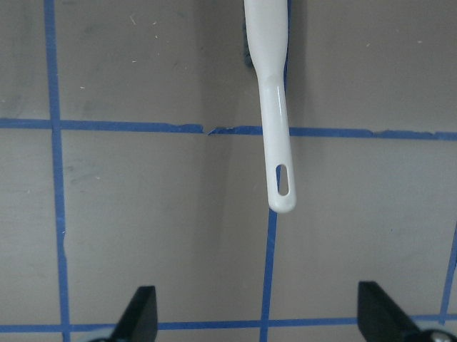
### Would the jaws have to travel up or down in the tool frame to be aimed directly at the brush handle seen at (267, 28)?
up

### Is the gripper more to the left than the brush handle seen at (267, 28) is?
Yes

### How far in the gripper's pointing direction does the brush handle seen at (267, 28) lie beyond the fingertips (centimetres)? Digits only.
14.3

